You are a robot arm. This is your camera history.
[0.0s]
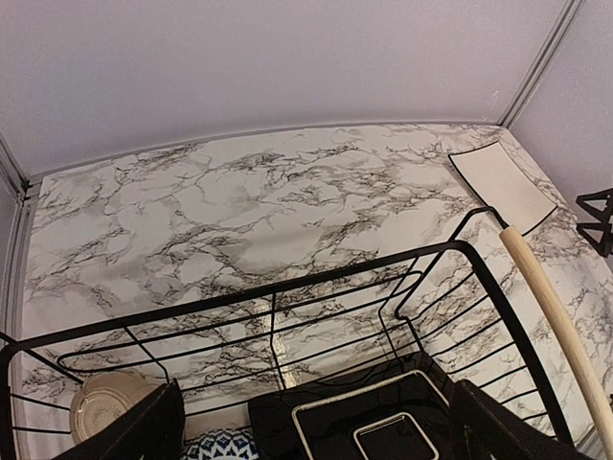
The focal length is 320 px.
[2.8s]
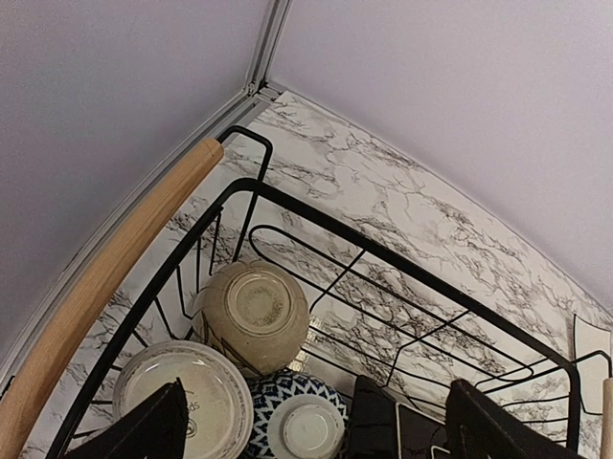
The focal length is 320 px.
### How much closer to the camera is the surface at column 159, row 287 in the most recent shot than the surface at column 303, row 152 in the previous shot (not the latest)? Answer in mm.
362 mm

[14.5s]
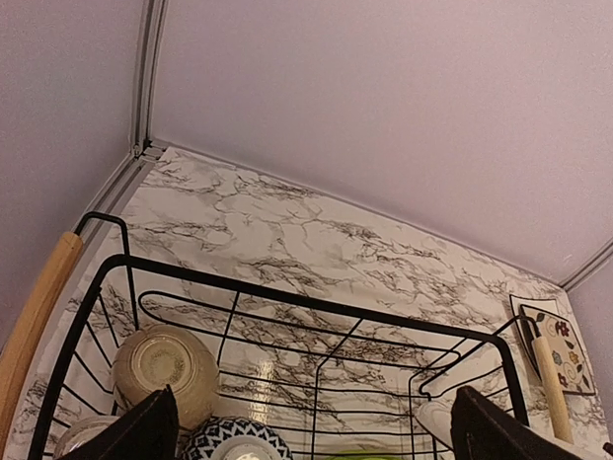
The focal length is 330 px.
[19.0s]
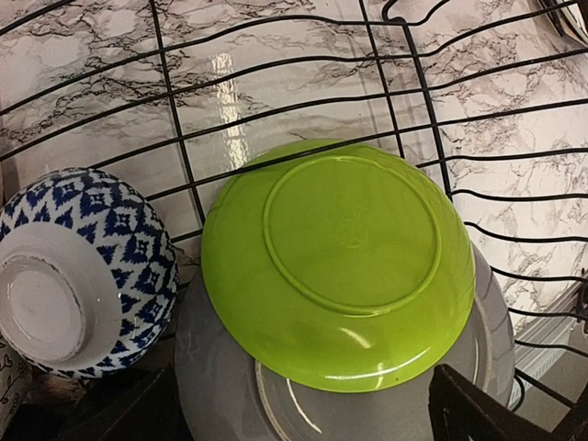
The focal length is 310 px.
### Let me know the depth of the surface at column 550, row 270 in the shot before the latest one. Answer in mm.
roughly 765 mm

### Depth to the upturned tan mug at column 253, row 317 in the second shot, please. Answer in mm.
roughly 258 mm

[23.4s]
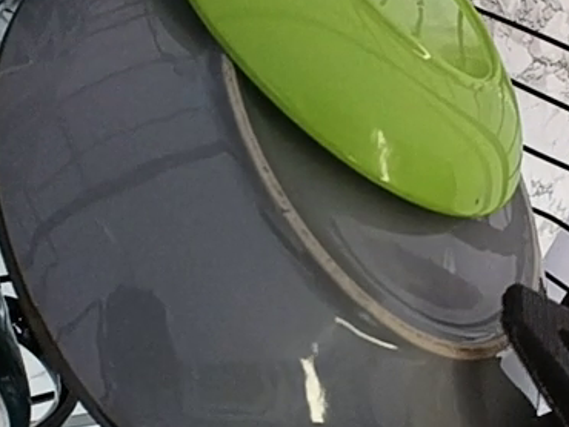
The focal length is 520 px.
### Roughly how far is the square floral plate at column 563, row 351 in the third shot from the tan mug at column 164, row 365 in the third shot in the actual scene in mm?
roughly 767 mm

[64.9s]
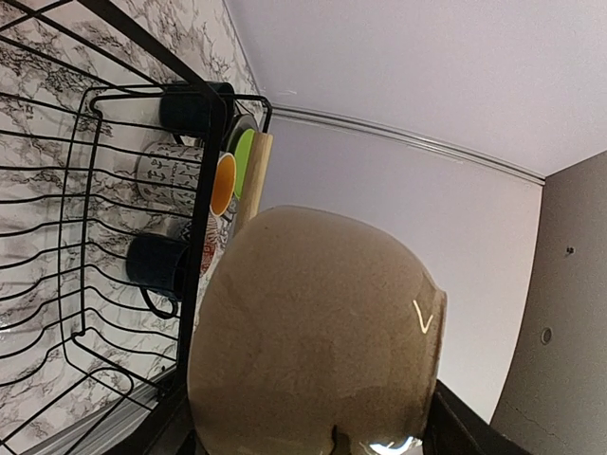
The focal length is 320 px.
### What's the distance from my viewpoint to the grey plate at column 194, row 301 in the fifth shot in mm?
roughly 87 mm

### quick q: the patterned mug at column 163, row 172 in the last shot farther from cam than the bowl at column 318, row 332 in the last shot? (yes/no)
yes

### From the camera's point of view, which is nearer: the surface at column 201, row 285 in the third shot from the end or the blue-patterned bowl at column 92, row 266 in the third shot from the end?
the blue-patterned bowl at column 92, row 266 in the third shot from the end

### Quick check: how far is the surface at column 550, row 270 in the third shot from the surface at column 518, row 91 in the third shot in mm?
roughly 560 mm

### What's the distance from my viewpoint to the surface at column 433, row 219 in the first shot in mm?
roughly 511 mm

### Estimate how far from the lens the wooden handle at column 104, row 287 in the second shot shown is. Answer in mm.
roughly 124 mm

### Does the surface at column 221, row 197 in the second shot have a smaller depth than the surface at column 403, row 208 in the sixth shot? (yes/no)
yes

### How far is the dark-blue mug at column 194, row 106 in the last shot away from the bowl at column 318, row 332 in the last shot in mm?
roughly 394 mm

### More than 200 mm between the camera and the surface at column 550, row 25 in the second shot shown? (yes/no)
yes

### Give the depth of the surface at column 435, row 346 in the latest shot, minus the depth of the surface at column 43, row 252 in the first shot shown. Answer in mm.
-271 mm

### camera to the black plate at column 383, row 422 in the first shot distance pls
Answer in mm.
roughly 248 mm

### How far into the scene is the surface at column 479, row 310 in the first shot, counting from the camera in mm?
roughly 425 mm

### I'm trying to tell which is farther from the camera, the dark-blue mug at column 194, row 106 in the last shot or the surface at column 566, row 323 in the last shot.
the surface at column 566, row 323 in the last shot

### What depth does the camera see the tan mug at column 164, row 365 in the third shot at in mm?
roughly 259 mm

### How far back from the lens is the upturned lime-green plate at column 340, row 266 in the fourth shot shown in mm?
roughly 133 mm

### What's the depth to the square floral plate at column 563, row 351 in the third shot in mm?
roughly 552 mm

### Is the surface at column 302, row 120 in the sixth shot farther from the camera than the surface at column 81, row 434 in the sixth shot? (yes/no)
yes

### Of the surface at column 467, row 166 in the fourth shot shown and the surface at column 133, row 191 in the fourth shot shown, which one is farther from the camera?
the surface at column 467, row 166 in the fourth shot shown

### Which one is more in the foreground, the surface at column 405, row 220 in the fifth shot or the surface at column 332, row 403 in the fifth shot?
the surface at column 332, row 403 in the fifth shot

